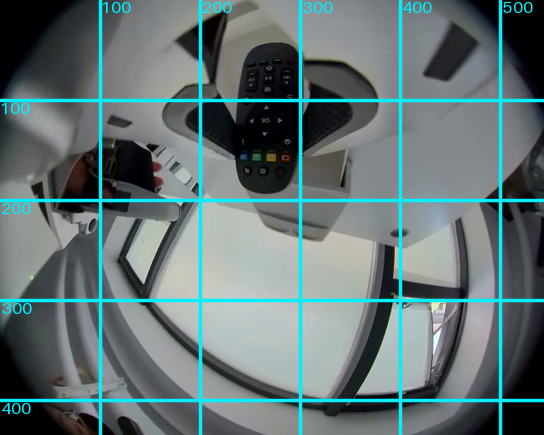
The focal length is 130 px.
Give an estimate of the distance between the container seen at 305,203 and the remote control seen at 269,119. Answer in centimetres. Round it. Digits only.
16

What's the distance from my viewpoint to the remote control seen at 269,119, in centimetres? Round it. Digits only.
9

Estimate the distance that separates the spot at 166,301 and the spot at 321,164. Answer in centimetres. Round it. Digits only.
138

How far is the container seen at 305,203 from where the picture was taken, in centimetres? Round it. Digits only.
23

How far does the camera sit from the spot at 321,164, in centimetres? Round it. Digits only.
17

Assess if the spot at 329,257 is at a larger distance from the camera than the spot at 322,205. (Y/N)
Y.

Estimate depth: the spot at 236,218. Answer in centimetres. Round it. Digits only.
101

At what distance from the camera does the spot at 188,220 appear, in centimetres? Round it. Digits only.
111

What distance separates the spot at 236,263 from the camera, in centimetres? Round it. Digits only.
84

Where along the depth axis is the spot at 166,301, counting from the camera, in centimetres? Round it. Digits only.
78

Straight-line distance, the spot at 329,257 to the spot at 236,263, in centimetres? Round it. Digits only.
61

